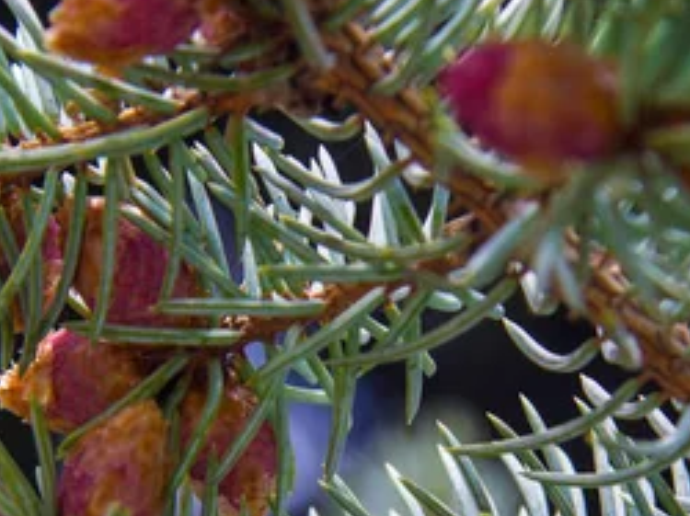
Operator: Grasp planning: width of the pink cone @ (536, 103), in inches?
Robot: 0.4 inches
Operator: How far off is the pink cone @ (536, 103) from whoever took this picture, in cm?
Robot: 17.6 centimeters
